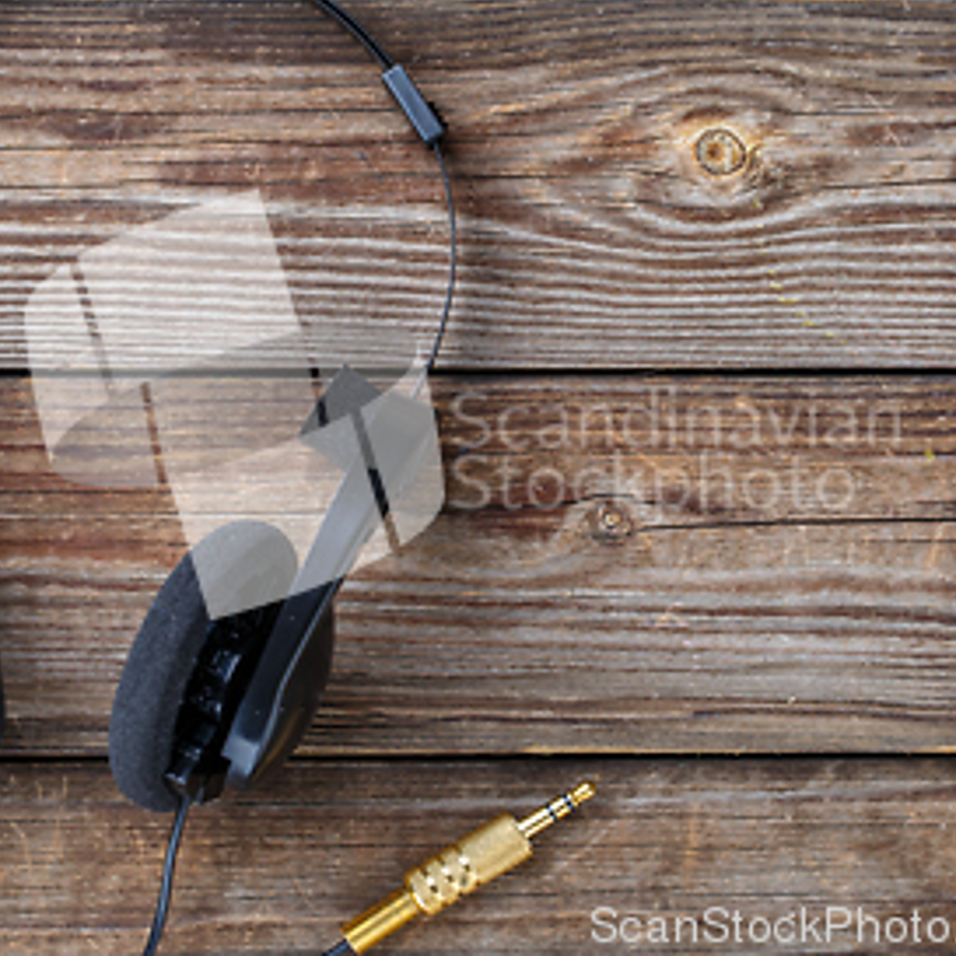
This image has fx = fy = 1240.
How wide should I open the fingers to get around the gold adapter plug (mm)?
9 mm.
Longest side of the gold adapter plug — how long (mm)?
58 mm.
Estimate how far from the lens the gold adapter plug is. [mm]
236 mm.
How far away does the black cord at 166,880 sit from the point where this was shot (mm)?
230 mm.
